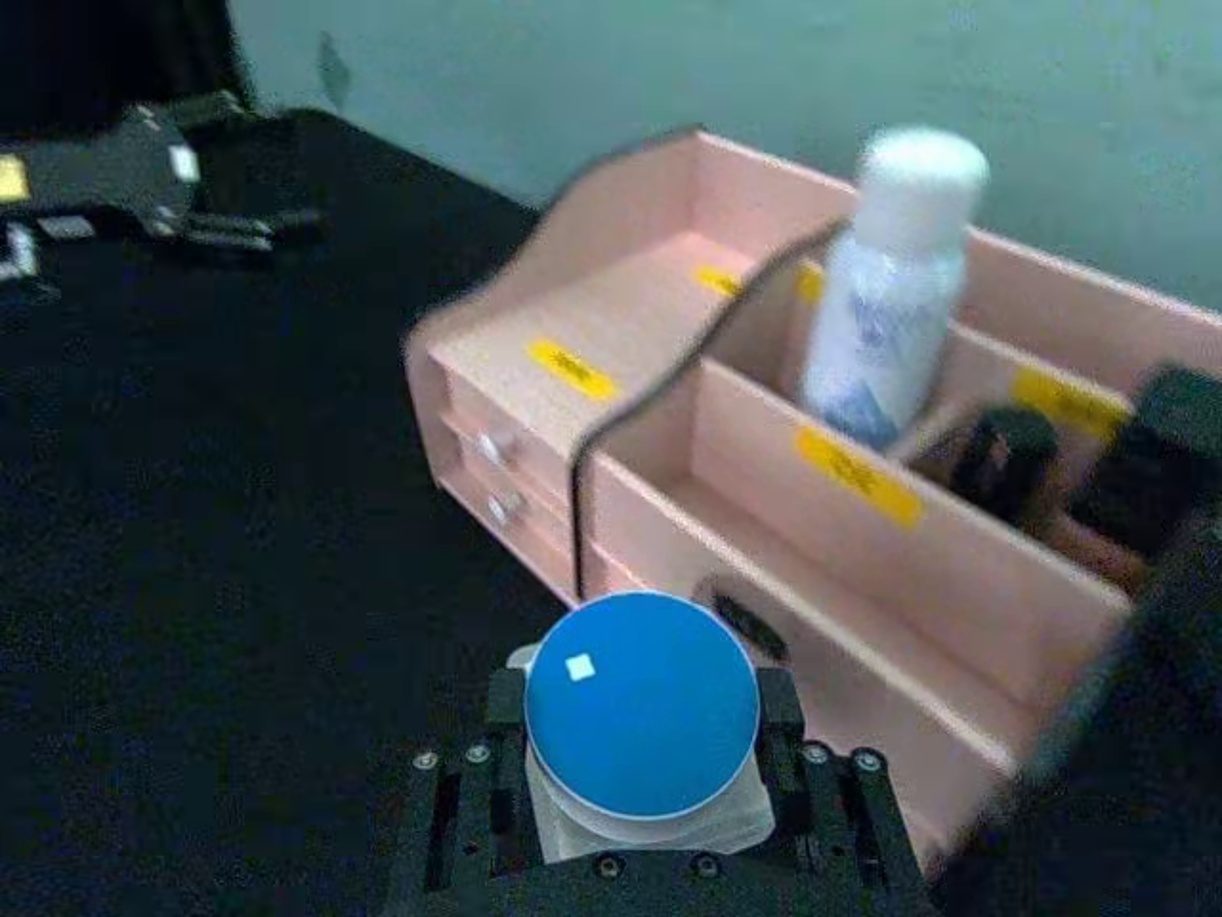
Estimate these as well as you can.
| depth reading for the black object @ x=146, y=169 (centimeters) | 35.5 |
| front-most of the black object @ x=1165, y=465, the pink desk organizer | black object |
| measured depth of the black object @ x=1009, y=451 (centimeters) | 23.0 |
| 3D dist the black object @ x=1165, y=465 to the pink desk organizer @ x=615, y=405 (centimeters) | 18.3 |
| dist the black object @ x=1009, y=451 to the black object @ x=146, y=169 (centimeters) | 39.0 |
